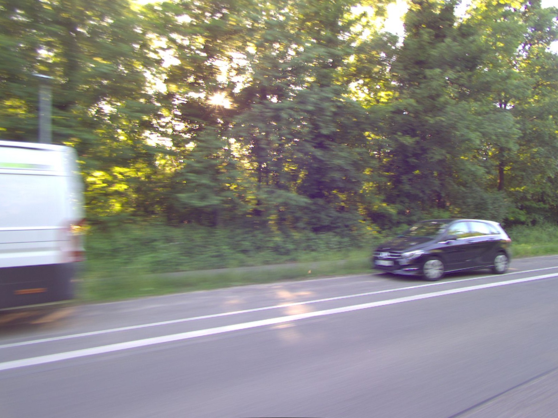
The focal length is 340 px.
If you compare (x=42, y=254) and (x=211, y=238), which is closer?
(x=42, y=254)

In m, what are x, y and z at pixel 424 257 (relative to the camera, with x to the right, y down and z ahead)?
(3.62, 1.16, 8.50)

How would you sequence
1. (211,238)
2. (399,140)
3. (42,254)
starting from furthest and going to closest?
(399,140)
(211,238)
(42,254)

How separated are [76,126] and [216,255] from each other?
5799 millimetres

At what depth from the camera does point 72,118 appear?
10.4 metres

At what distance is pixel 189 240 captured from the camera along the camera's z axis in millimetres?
12417

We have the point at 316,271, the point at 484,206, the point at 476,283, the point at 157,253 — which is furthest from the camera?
the point at 484,206

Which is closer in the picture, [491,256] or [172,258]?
[491,256]

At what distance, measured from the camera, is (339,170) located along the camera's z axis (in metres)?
14.7

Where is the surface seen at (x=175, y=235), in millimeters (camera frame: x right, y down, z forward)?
(-3633, 888, 12084)

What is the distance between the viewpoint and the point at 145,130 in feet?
54.8

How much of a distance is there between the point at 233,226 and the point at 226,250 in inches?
61.5

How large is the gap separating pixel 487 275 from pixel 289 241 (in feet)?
23.9

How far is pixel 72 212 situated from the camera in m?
4.83

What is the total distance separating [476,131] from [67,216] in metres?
16.5

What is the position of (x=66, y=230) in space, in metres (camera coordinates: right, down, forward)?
(-2.90, 0.28, 4.75)

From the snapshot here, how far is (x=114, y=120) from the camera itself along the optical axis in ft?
43.1

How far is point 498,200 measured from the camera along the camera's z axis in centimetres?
2131

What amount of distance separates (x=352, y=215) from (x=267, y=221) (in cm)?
440

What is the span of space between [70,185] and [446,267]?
27.8 feet

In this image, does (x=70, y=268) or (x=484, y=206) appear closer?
(x=70, y=268)

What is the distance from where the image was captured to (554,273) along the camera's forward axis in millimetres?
9155

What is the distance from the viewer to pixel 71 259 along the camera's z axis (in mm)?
4691
